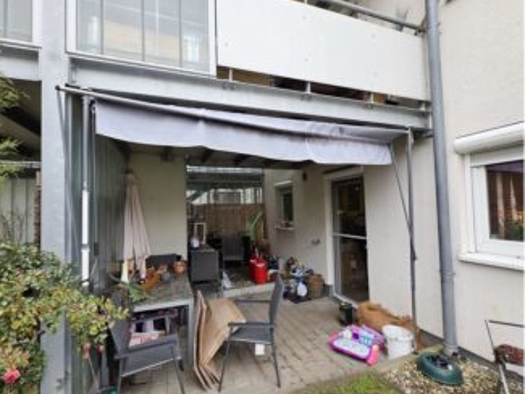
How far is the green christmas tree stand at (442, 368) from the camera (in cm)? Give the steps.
Endpoints: (418, 356), (462, 383)
Real span ≈ 49.3 cm
Span in pixels = √((462 - 418)² + (383 - 356)²) = 52 px
Focal length ≈ 220 px
Distance from the camera = focal length · real span / span in pixels = 220 · 49.3 / 52 = 208.6 cm
